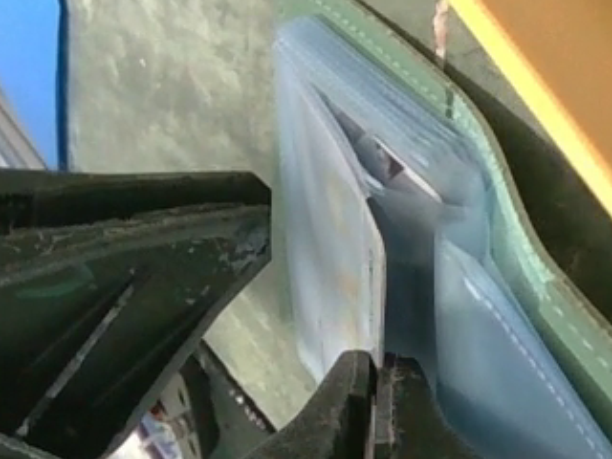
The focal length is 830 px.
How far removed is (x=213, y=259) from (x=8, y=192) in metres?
0.05

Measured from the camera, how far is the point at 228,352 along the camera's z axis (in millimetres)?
324

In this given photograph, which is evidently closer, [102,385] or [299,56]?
[299,56]

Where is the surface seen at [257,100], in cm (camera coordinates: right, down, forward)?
(-1.2, -3.3, 21.6)

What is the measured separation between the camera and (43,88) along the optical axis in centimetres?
41.3

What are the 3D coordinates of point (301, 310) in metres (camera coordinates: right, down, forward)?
(-0.001, 0.020, 0.207)

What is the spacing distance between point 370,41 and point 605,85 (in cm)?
9.8

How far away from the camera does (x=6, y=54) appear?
439 millimetres

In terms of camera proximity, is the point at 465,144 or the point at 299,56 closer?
the point at 465,144

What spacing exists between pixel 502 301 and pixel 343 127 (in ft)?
0.17

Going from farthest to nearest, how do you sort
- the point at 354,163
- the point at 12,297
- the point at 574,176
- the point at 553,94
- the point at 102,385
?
the point at 102,385, the point at 12,297, the point at 354,163, the point at 574,176, the point at 553,94

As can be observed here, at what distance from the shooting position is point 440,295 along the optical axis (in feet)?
0.47

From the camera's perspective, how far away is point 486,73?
135 millimetres

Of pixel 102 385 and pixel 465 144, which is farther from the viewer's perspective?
pixel 102 385

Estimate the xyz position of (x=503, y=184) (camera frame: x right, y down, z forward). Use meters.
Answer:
(0.031, -0.007, 0.128)

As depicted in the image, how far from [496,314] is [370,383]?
0.90 inches

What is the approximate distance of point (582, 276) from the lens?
0.433 ft

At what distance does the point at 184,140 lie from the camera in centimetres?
27.7

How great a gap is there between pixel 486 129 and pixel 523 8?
0.07 metres

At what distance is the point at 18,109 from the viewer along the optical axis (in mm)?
474

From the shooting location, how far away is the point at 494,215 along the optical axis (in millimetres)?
133

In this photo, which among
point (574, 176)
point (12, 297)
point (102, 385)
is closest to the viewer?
point (574, 176)
